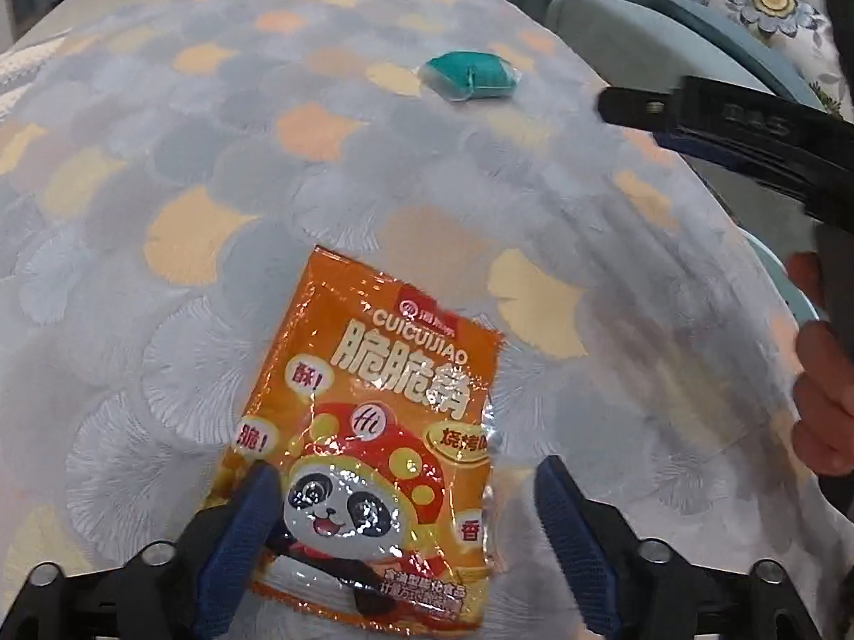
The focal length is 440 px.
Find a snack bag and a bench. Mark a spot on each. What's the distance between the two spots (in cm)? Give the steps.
Snack bag: at (371, 447), depth ≈ 12.7 cm
Bench: at (128, 172), depth ≈ 17.2 cm
Offset across the image ≈ 17.8 cm
Depth offset = 17.2 − 12.7 = 4.5 cm
Straight-line distance = √(offset across the image² + depth offset²) = √(17.8² + 4.5²) = 18.4 cm
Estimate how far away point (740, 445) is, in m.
0.162
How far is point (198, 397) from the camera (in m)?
0.129
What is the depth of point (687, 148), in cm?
13.8
